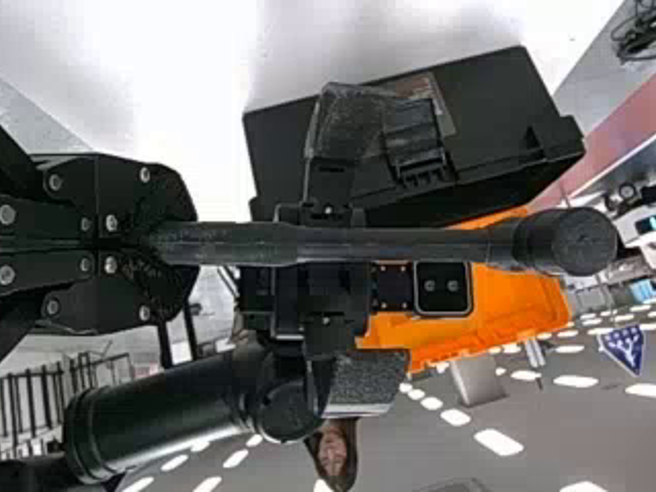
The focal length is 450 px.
**Question:** How much is the distance from the surface at <484, 456> to the surface at <646, 208> in m? Roughly is fine. Answer in JSON.
**Answer:** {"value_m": 3.3}

**Question:** How much is the distance from the surface at <644, 468> to the surface at <488, 400> in m? Roughly is fine. Answer in JSON.
**Answer:** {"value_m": 2.8}

**Question:** How much is the distance from the surface at <490, 111> to the surface at <324, 58> in m? Roughly is fine. Answer in JSON.
**Answer:** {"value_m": 0.2}

**Question:** What's the depth of the surface at <324, 58> in this frame in m? Roughly is fine. Answer in JSON.
**Answer:** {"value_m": 0.4}

**Question:** How far into the scene is the surface at <488, 400>, counting from the camera in m? Roughly is fine. Answer in JSON.
**Answer:** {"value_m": 6.9}

**Question:** The surface at <605, 431> vs the surface at <490, 111>: is the first one farther from the camera? Answer in JSON.
**Answer:** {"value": true}

**Question:** Depth of the surface at <646, 208> from the viewer in m? Roughly is fine. Answer in JSON.
**Answer:** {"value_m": 4.6}

